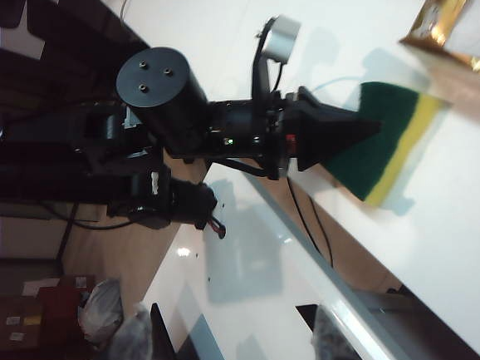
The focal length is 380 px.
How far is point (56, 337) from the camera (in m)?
2.85
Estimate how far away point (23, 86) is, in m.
3.50
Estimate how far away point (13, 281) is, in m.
3.89
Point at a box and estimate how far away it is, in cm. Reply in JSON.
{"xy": [21, 312], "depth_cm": 267.0}
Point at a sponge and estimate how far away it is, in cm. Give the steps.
Position in the image: (368, 168)
Opposite edges: (345, 186), (405, 88)
Size in pixels = sqrt((405 - 345)^2 + (186 - 88)^2) = 115 px
Real size ≈ 10.4 cm
Distance from the camera = focal length * real size / size in pixels = 380 * 10.4 / 115 = 34.4 cm
